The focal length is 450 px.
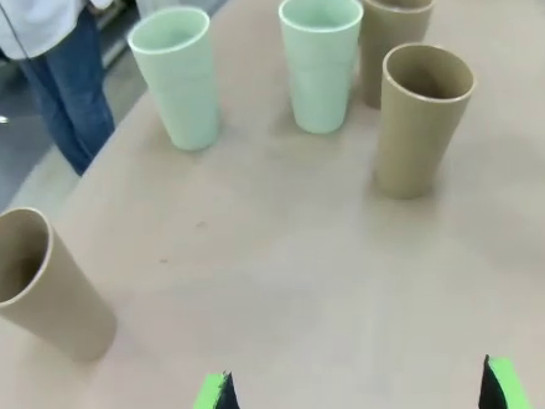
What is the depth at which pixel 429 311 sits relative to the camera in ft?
1.376

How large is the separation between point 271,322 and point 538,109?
0.495m

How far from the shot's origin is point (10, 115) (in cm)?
207.5

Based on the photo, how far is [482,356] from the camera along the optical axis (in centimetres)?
38.6

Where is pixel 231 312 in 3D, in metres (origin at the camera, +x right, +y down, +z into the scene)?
(-0.042, 0.106, 0.435)

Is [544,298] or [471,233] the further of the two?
[471,233]

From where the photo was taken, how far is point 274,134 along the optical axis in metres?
0.570

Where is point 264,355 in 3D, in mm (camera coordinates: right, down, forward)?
(-9, 141, 408)

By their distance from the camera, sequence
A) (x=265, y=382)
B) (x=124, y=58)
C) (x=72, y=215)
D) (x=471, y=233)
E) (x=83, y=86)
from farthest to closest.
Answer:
(x=124, y=58) → (x=83, y=86) → (x=72, y=215) → (x=471, y=233) → (x=265, y=382)

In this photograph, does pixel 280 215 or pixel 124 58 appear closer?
pixel 280 215

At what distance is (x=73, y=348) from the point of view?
0.380 meters

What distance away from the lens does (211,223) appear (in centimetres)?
49.9

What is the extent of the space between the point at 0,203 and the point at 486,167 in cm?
190.3

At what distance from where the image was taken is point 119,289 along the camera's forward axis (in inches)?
18.08

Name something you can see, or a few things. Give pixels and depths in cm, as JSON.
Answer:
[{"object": "lone tan cup", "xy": [41, 286], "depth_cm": 29.7}]

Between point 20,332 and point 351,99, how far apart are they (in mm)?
509

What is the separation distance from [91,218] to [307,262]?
0.266m

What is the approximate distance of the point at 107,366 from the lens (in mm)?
409
